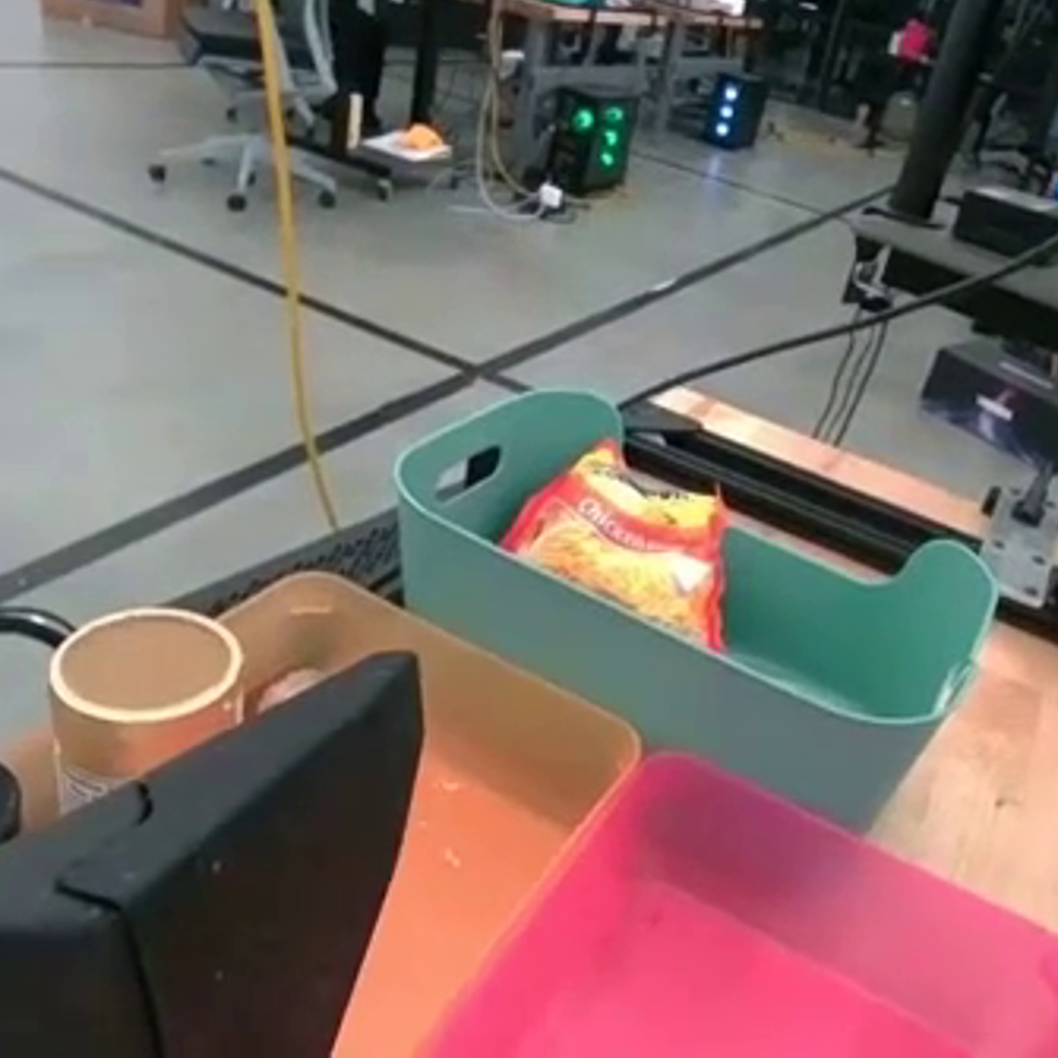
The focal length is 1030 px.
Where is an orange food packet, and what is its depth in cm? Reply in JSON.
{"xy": [620, 535], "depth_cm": 53.4}
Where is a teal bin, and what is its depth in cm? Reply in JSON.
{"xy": [816, 705], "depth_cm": 38.6}
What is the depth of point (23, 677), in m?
1.521
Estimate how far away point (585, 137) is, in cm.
461.6
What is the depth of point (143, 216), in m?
3.331
